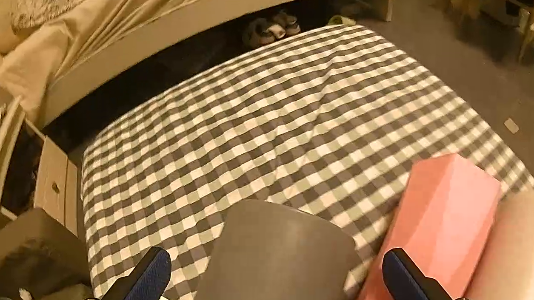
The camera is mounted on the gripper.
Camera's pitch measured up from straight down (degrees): 37
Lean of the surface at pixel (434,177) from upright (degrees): 42
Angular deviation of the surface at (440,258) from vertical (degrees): 79
